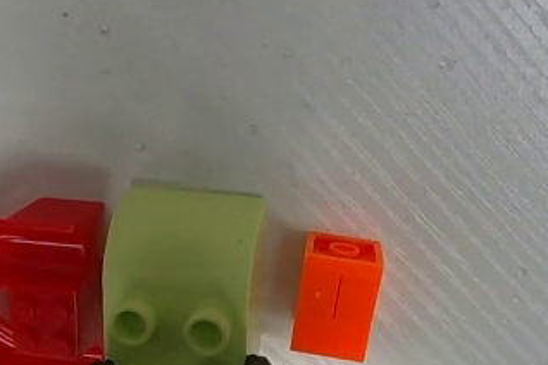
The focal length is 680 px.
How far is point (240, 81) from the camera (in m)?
0.14
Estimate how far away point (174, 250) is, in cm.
13.6
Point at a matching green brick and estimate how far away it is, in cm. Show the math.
Location: (181, 247)
Edges: (103, 295), (249, 311)
Apparent size = sqrt((249 - 103)^2 + (311 - 295)^2) = 147 px
Real size: about 3.0 cm
Depth = focal length * real size / apparent size = 680 * 3.0 / 147 = 13.9 cm
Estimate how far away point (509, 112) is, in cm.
13.4
